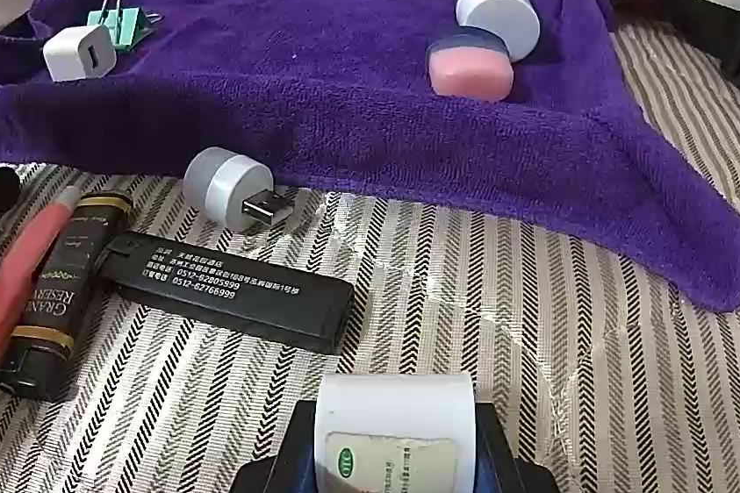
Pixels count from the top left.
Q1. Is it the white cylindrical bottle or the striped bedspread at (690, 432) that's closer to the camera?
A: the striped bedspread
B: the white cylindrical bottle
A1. B

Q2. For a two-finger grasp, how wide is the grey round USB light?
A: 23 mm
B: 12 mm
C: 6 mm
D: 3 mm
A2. A

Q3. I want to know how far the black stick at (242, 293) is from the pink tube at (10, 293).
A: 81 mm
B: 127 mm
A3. A

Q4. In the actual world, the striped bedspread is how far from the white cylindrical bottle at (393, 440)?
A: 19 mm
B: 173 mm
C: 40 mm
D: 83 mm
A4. D

